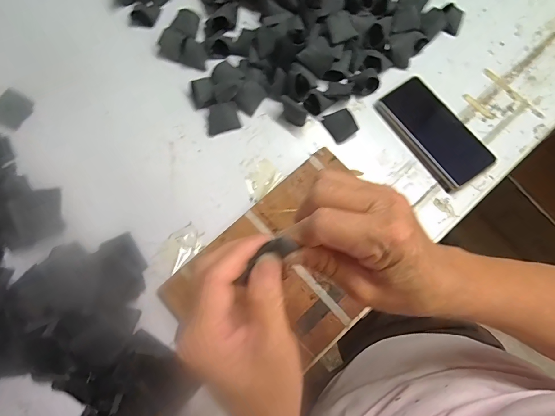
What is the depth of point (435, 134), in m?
0.467
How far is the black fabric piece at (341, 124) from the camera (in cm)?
46.8
